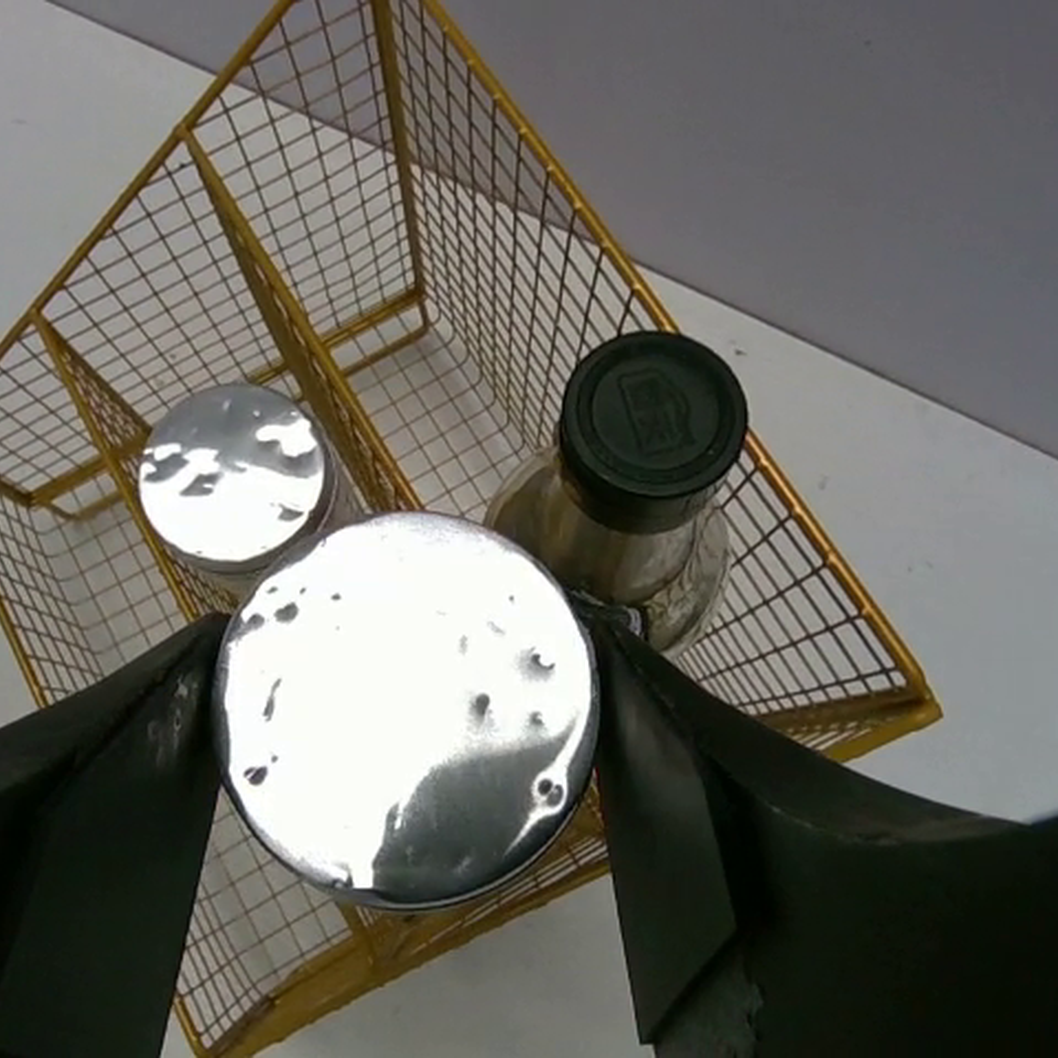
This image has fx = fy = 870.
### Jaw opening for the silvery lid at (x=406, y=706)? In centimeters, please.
5.6 centimeters

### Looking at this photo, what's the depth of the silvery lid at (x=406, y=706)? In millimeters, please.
125 millimeters

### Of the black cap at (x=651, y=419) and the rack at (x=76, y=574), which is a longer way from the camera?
the rack

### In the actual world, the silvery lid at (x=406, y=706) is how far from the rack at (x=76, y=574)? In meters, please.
0.371 meters

